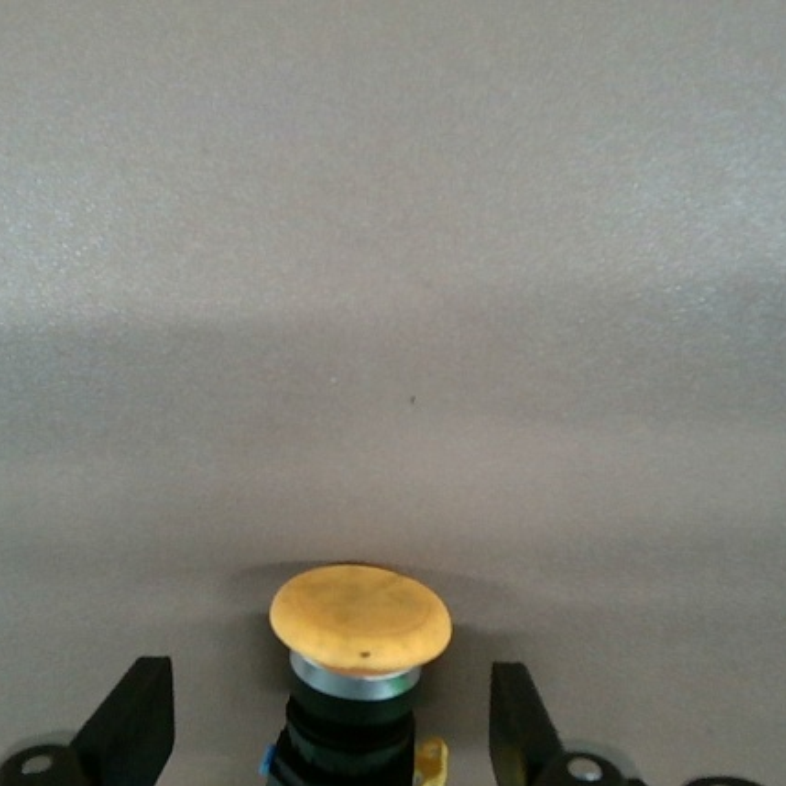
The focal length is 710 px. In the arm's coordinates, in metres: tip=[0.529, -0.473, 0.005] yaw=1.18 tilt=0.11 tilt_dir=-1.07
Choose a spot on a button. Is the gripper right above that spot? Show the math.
Button: at (356, 735)
Where the gripper would land: (331, 716)
Gap right in the image ~ 0.008 m
Gap up in the image ~ 0.004 m
Image right, in the arm's axes = (cos(yaw), sin(yaw)) = (cos(1.18), sin(1.18)) = (0.381, 0.925)
Image up, in the arm's axes = (-sin(yaw), cos(yaw)) = (-0.925, 0.381)
Move = gap right * image right + gap up * image up = 0.008 * (0.381, 0.925) + 0.004 * (-0.925, 0.381) = (-0.001, 0.009) m
Goal = tip + move = (0.529, -0.473) + (-0.001, 0.009) = (0.528, -0.464) m
Distance to move = sqrt((-0.001)**2 + 0.009**2) = 0.009 m
Lined up (within 0.02 m)? 0.009 < 0.02, so yes
